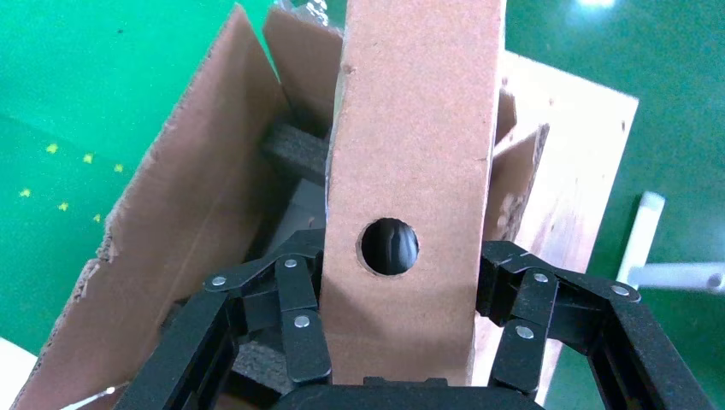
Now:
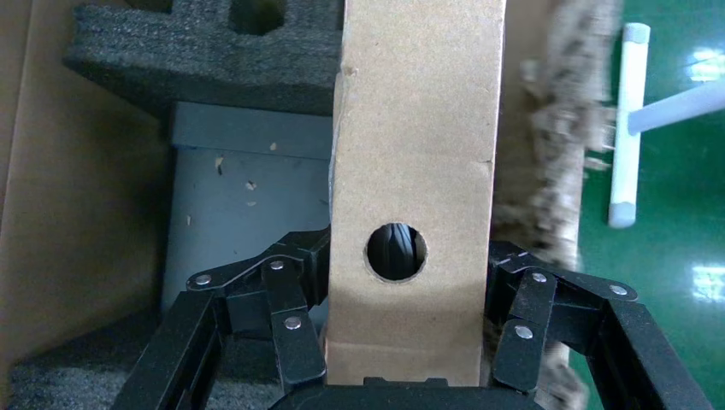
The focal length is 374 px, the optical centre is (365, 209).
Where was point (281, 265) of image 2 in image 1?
on the gripper
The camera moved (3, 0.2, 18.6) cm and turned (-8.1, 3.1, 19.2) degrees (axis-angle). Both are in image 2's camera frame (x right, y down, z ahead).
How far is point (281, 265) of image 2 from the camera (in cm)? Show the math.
Match in image 1: it moves with the camera, so can't triangulate
Depth ≈ 11.4 cm
